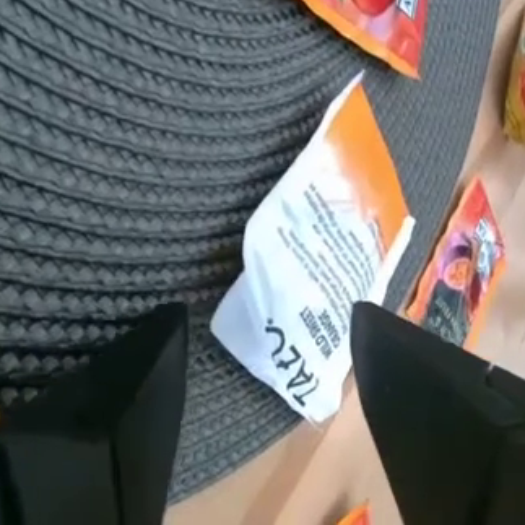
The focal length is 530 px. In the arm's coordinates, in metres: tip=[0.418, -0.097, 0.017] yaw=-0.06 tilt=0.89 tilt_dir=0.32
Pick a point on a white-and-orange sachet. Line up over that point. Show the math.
White-and-orange sachet: at (325, 272)
Where the gripper would land: (246, 324)
Error right in the picture ≈ 0.025 m
Error up in the picture ≈ 0.010 m
Picture right, in the arm's axes = (cos(yaw), sin(yaw)) = (cos(-0.06), sin(-0.06)) = (0.998, -0.060)
Picture up, in the arm's axes = (-sin(yaw), cos(yaw)) = (0.060, 0.998)
Move = error right · picture right + error up · picture up = 0.025 · (0.998, -0.060) + 0.010 · (0.060, 0.998) = (0.026, 0.008) m
Target = tip + move = (0.418, -0.097) + (0.026, 0.008) = (0.444, -0.089) m
Length of the move = √(0.026² + 0.008²) = 0.027 m
Lined up before the move (within 0.02 m)? 0.027 ≥ 0.02, so no
